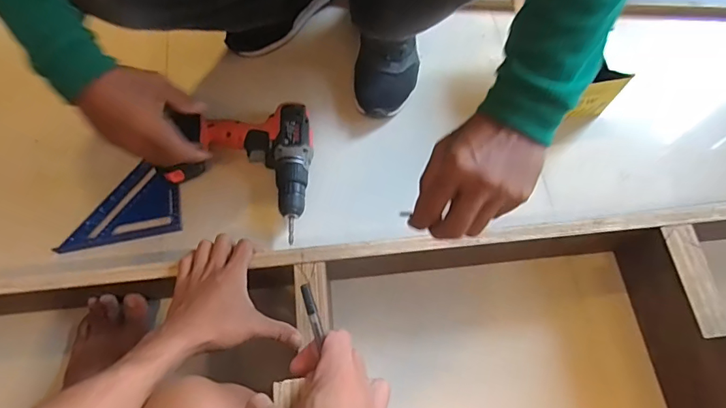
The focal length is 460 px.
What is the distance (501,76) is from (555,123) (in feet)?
0.207

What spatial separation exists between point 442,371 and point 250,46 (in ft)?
2.003

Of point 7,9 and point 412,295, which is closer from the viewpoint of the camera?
point 7,9

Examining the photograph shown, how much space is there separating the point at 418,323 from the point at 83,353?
17.83 inches

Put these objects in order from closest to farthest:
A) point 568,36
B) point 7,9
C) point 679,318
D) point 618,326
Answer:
1. point 568,36
2. point 7,9
3. point 679,318
4. point 618,326

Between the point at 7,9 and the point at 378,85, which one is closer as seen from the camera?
the point at 7,9

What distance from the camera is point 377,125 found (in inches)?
29.77

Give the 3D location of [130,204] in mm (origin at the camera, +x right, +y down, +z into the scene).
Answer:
(-357, 0, 695)

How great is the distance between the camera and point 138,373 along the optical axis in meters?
0.378

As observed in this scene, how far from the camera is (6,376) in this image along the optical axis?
1.997 ft

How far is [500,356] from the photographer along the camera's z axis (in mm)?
640

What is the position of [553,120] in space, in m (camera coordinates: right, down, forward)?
(0.165, -0.073, 0.403)

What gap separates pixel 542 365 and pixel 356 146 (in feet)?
1.378

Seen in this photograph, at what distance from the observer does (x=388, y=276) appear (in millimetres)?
663

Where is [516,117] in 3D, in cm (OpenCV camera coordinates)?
(13.3, -7.5, 40.2)

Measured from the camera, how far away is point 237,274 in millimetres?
523

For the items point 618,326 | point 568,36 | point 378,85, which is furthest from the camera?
point 378,85

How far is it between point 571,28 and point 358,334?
467mm

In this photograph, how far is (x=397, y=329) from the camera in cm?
65.3

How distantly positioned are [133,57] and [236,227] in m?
0.335

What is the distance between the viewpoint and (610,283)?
0.682 meters

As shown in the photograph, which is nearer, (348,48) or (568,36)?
(568,36)

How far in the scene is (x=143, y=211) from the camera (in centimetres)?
69.0
